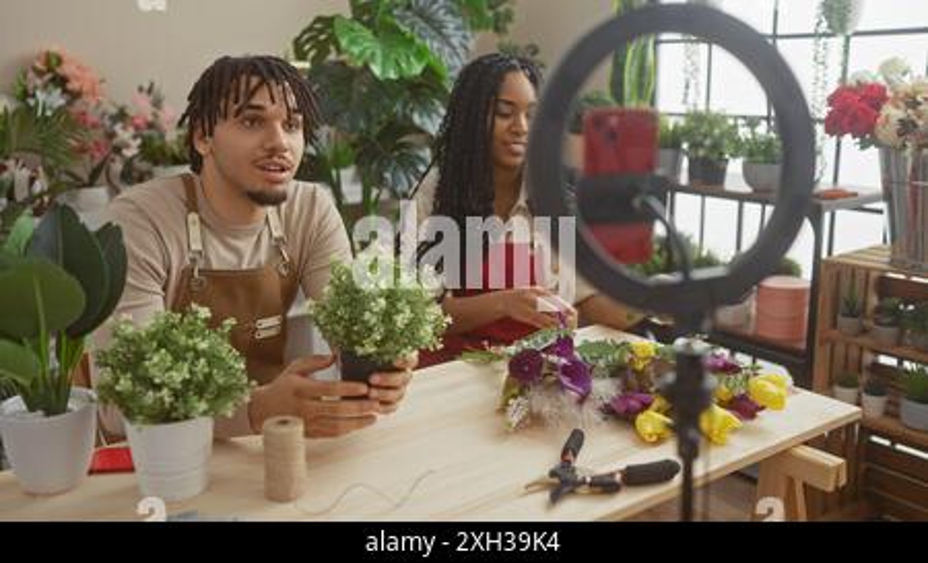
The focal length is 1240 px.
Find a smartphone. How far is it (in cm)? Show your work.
Location: (621, 157)
Endpoints: (617, 108), (625, 262)
Apparent size = √((625 − 617)² + (262 − 108)²) = 154 px
Actual size ≈ 15.2 cm
Depth = focal length × actual size / apparent size = 1240 × 15.2 / 154 = 122.4 cm
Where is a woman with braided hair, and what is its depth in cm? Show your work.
Location: (504, 199)
Endpoints: (475, 62), (516, 339)
Apparent size = √((516 − 475)² + (339 − 62)²) = 280 px
Actual size ≈ 59.0 cm
Depth = focal length × actual size / apparent size = 1240 × 59.0 / 280 = 261.3 cm
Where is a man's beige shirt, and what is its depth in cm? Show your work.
Location: (221, 250)
Endpoints: (95, 333), (339, 217)
Apparent size = √((339 − 95)² + (333 − 217)²) = 270 px
Actual size ≈ 48.3 cm
Depth = focal length × actual size / apparent size = 1240 × 48.3 / 270 = 221.8 cm
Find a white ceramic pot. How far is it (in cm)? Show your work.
Location: (172, 458)
Endpoints: (137, 471), (211, 442)
Apparent size = √((211 − 137)² + (471 − 442)²) = 79 px
Actual size ≈ 10.9 cm
Depth = focal length × actual size / apparent size = 1240 × 10.9 / 79 = 171.1 cm
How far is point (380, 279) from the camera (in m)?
1.77
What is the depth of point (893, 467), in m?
3.04
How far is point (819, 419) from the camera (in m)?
1.98
